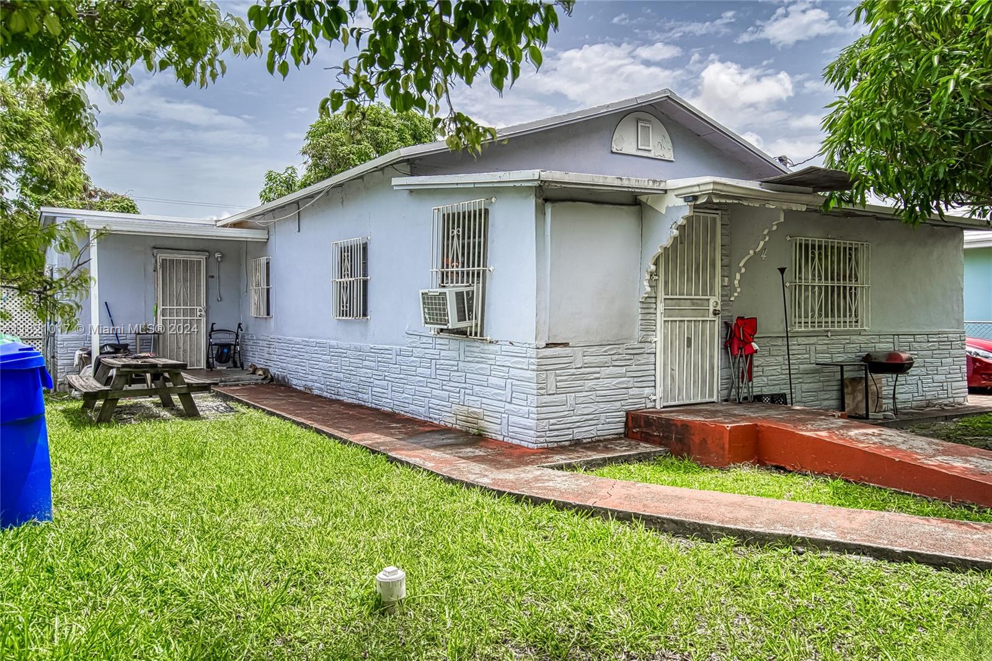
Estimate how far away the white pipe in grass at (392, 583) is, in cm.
313.3
